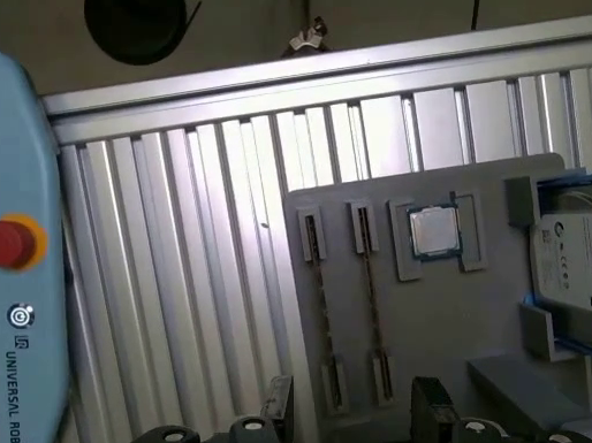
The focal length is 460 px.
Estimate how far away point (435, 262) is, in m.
0.332
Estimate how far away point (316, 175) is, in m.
0.332
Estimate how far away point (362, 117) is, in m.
0.331
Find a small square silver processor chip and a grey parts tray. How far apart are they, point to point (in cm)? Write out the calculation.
Small square silver processor chip: pixel (435, 234), depth: about 31.9 cm
Grey parts tray: pixel (423, 315), depth: about 33.4 cm
Gap across the image: about 6.0 cm
Depth gap = 33.4 - 31.9 = 1.5 cm
Distance = sqrt(gap across the image^2 + depth gap^2) = sqrt(6.0^2 + 1.5^2) = 6.2 cm
